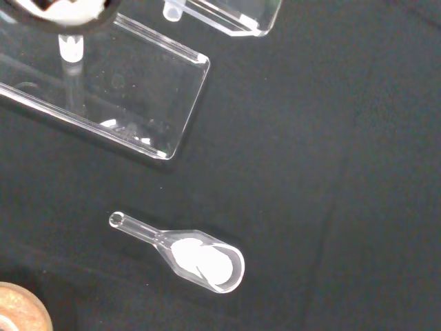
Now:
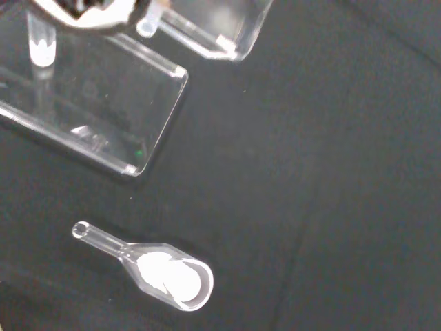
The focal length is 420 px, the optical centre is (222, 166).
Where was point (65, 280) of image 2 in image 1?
[105, 266]
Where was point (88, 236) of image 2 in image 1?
[124, 225]
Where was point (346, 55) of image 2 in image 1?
[367, 35]
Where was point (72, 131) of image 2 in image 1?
[103, 124]
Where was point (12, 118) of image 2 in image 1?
[47, 113]
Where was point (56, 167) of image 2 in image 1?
[90, 160]
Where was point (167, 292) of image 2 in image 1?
[201, 276]
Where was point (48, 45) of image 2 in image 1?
[76, 41]
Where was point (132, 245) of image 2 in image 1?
[165, 232]
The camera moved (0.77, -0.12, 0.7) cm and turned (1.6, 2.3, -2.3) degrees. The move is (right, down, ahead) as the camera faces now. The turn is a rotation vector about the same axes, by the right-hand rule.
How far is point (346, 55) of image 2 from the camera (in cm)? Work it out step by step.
Same point in image 1: (367, 35)
Lens distortion: small
Corrected for the turn = (367, 35) rotated by (-1.6, -2.3, 2.3) degrees = (352, 55)
Shift in x = 352 - 346 = 6 px, too small to triangulate
Estimated depth ≈ 42.5 cm
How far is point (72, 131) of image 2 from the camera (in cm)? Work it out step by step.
Same point in image 1: (103, 124)
Lens distortion: small
Corrected for the turn = (103, 124) rotated by (-1.6, -2.3, 2.3) degrees = (86, 130)
Shift in x = 86 - 72 = 14 px
Pixels from centre = 86 - 222 = -136 px
Depth = (focal length × move right - pixels from centre × move ahead) / shift = (420 × 0.77 - (-136) × 0.7) / 14 = (323.4 - (-95.2)) / 14 = 418.6 / 14 = 29.9 cm
